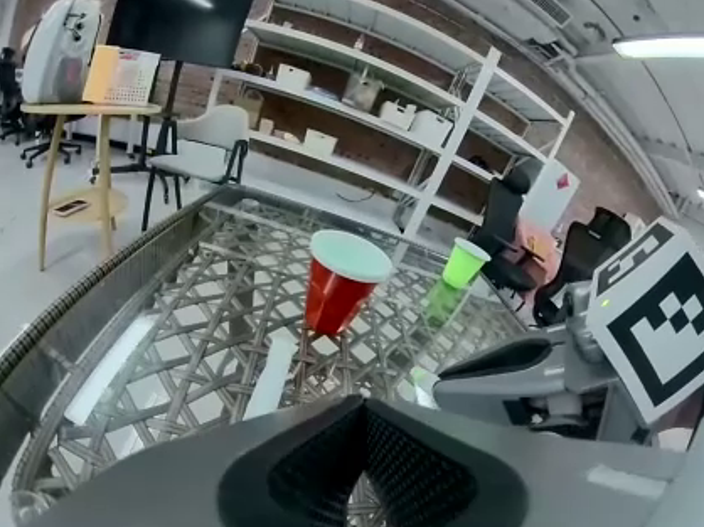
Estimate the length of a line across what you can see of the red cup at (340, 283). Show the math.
True span ≈ 5.8 cm
Endpoints: (308, 281), (376, 286)
Apparent span = sqrt((376 - 308)^2 + (286 - 281)^2) = 68 px
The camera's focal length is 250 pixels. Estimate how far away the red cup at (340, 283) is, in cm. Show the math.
Depth = focal length * true span / apparent span = 250 * 5.8 / 68 = 21.3 cm
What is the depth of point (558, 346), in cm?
13.6
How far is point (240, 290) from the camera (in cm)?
26.1
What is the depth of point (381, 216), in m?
2.68
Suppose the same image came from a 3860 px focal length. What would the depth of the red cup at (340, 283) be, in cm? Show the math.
Depth = focal length * true span / apparent span = 3860 * 5.8 / 68 = 329.2 cm
